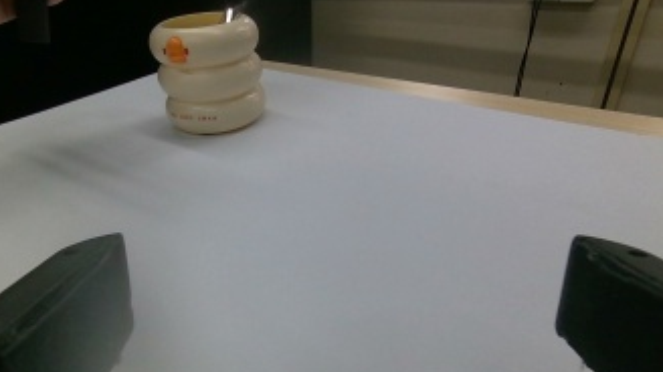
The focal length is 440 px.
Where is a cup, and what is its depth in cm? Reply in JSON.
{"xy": [203, 45], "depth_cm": 37.9}
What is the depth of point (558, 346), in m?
0.20
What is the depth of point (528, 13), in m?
1.30
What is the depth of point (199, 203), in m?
0.33
